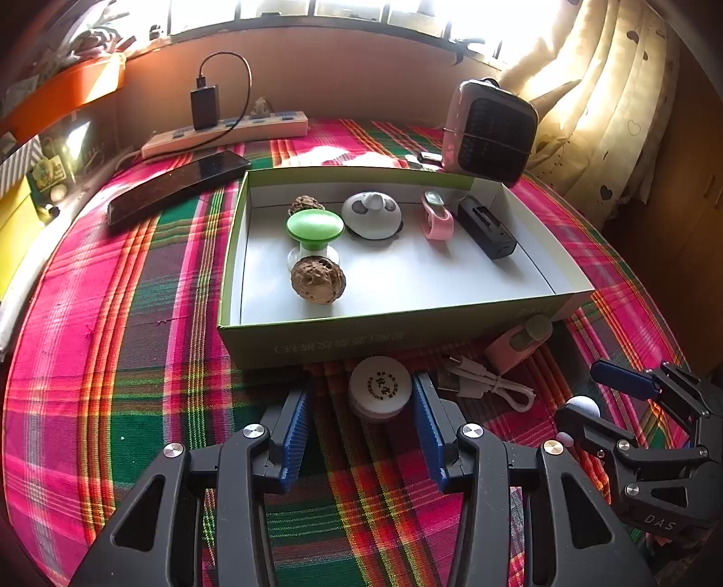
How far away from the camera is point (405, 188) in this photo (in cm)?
22.7

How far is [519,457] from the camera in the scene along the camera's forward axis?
6.6cm

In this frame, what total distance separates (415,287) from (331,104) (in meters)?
0.473

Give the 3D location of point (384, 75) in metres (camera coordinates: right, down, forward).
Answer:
(0.045, -0.454, 0.406)

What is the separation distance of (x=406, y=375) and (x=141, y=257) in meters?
0.205

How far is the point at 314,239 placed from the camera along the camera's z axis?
0.144 metres

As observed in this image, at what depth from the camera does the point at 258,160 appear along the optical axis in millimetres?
273

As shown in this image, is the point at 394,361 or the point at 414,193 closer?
the point at 394,361

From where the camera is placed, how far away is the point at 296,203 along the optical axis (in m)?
0.171

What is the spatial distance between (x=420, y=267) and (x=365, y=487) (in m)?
0.142

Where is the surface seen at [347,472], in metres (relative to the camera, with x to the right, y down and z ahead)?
(-0.006, 0.071, 0.105)

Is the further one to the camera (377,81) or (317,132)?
(377,81)

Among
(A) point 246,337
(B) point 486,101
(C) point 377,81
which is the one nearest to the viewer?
(A) point 246,337

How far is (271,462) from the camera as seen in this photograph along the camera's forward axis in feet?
0.227

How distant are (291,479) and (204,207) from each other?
0.746 feet

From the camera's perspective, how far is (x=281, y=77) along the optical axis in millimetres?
371

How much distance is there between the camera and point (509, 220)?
0.782 feet

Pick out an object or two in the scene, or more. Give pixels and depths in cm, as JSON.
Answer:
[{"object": "green-rimmed open box", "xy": [393, 337], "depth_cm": 12.8}, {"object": "round white tin", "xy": [381, 389], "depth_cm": 11.3}, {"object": "power strip", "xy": [256, 131], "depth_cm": 31.5}, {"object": "dark phone", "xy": [176, 188], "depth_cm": 20.6}, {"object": "green mushroom knob", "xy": [315, 228], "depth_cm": 14.8}]
